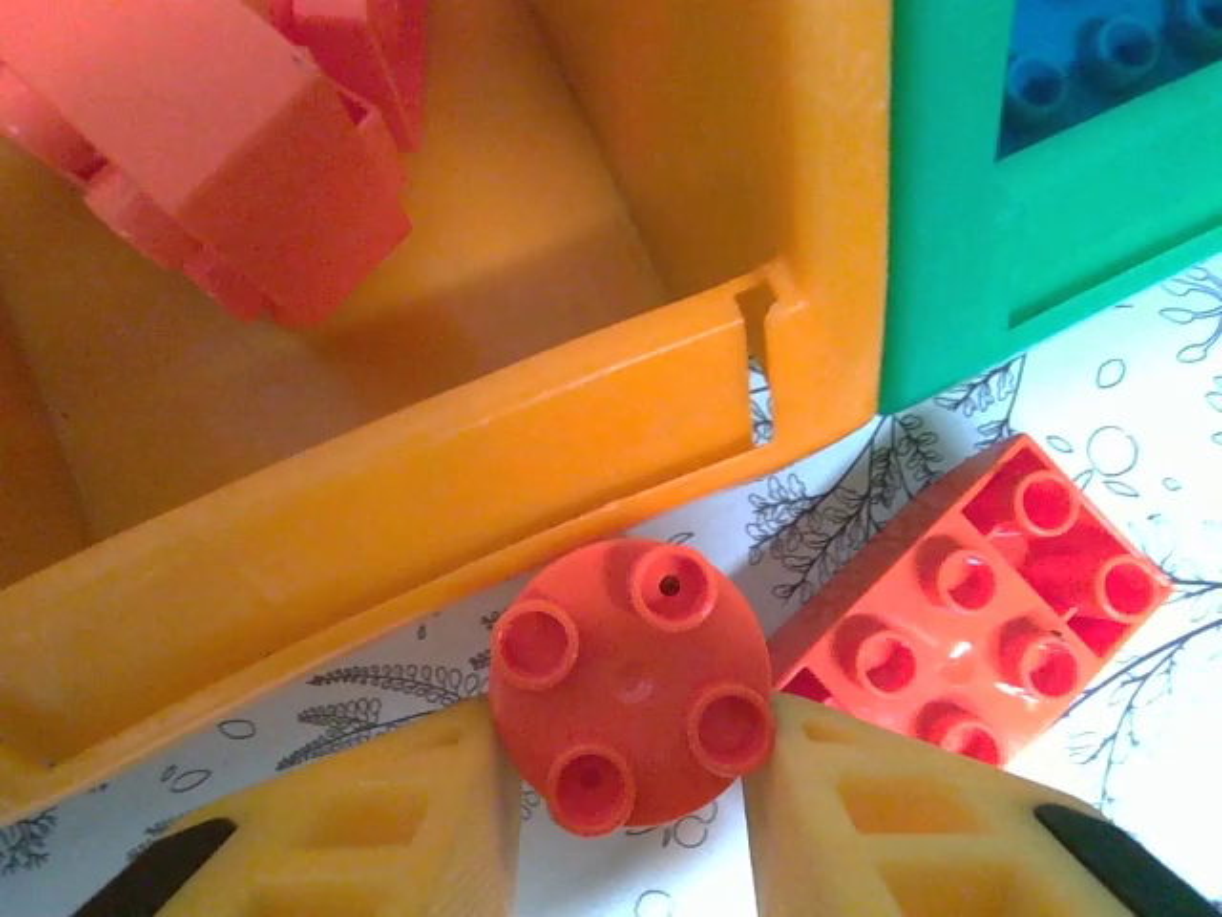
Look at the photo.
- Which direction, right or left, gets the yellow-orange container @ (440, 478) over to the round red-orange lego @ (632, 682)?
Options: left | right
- right
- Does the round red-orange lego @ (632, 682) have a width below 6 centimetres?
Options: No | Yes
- Yes
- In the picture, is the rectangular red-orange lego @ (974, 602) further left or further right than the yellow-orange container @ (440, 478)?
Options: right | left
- right
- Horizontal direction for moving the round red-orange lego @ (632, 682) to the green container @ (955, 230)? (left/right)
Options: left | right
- right
